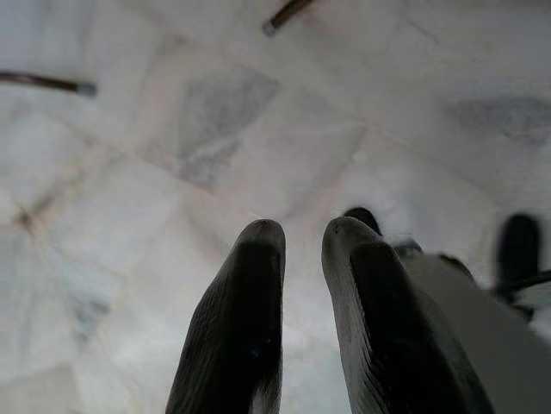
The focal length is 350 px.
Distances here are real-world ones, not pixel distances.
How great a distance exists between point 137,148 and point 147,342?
15.87 inches

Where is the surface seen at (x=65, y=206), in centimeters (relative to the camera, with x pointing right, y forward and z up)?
(-46.5, 76.9, 0.2)

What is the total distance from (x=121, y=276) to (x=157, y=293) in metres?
0.09

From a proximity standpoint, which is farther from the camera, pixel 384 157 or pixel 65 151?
pixel 65 151

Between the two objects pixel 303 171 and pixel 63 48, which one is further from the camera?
pixel 63 48

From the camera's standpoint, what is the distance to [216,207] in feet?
2.28

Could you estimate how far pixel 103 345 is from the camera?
746 millimetres

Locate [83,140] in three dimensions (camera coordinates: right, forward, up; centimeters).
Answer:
(-42.9, 77.7, 14.9)

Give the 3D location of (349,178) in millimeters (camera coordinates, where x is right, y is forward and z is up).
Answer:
(135, 662, 55)

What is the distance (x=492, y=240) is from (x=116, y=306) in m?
0.75

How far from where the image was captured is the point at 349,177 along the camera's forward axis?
0.66 m

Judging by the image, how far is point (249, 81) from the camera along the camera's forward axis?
685 millimetres

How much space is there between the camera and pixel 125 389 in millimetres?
743

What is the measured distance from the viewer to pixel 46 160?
0.79m

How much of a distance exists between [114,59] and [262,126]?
1.284ft

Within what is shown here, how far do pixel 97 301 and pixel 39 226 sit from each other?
0.22 m

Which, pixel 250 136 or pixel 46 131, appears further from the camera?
pixel 46 131

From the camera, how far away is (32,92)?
2.670 ft

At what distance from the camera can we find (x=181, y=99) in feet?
2.34

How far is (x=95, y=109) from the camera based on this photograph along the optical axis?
2.554 ft

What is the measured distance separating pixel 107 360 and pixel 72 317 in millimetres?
117
